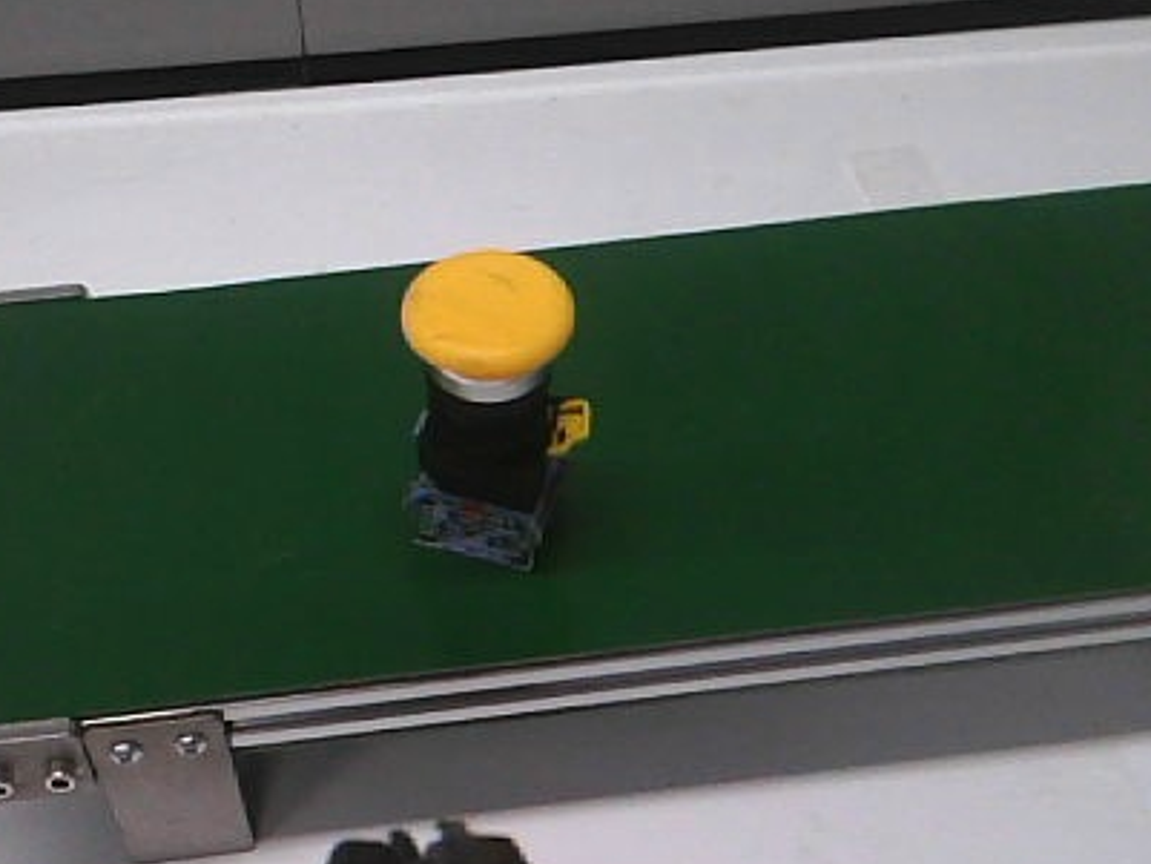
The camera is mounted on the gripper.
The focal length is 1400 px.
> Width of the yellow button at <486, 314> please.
My estimate is 37 millimetres.
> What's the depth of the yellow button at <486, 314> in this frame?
307 millimetres or so.
